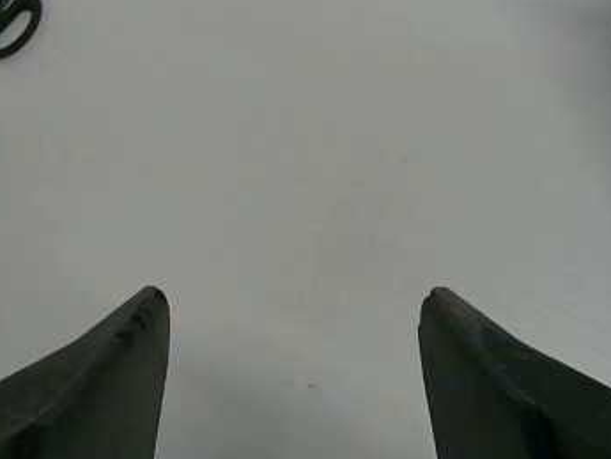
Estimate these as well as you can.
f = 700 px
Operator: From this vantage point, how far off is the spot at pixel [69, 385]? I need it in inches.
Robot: Roughly 3.6 inches.
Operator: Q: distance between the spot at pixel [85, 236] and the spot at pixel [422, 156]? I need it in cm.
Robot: Somewhere around 18.4 centimetres.
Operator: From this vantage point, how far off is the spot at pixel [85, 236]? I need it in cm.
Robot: 37.4 centimetres from the camera.
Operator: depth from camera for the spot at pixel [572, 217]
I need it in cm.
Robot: About 33.6 centimetres from the camera.
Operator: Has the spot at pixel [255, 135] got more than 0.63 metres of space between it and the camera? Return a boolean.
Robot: False
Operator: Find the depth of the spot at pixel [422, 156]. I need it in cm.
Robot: Maybe 35.9 centimetres.
